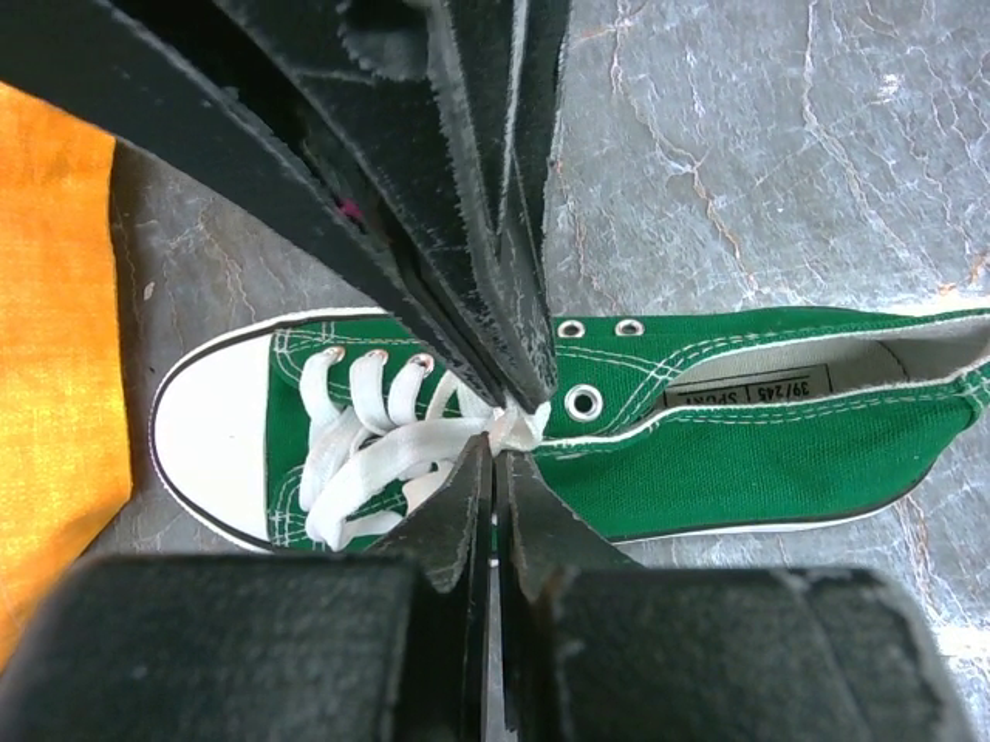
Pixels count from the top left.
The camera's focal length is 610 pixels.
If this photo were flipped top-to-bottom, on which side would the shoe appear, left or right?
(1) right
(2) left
(1)
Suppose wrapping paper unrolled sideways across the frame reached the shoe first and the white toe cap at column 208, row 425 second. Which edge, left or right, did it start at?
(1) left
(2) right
(2)
